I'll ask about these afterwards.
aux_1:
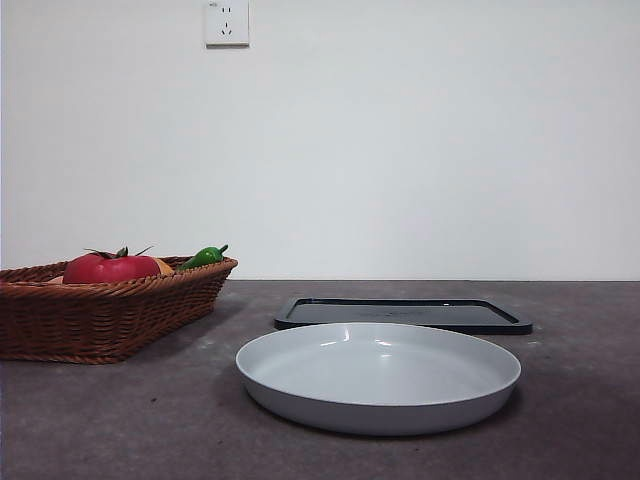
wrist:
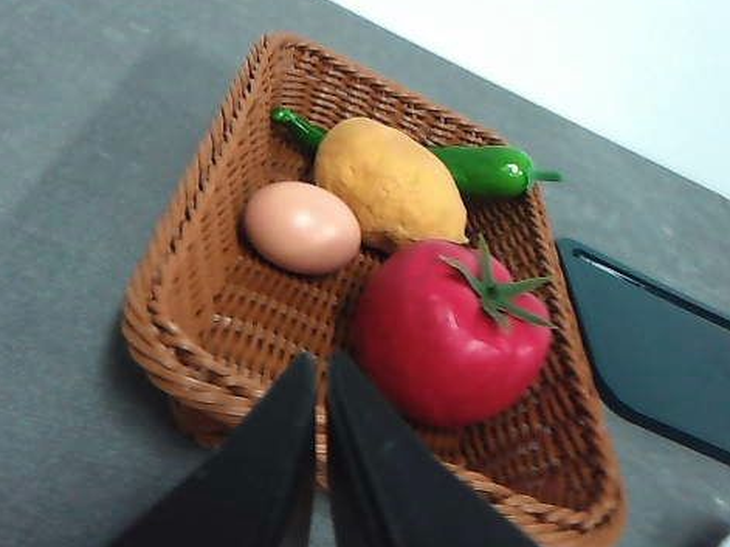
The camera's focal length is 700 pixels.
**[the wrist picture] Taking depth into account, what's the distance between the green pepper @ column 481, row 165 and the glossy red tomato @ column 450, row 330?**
170 millimeters

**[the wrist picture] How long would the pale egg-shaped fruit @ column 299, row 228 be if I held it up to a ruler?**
59 millimeters

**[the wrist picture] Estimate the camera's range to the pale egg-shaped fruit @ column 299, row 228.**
327 millimeters

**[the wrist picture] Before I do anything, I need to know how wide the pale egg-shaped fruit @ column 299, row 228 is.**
42 millimeters

